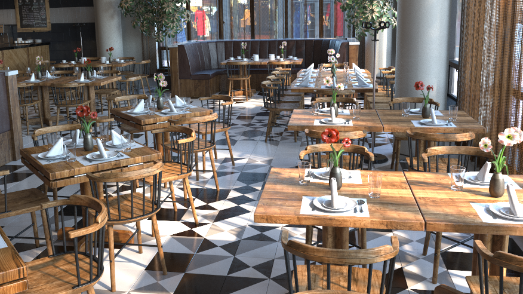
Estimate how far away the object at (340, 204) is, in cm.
283.4
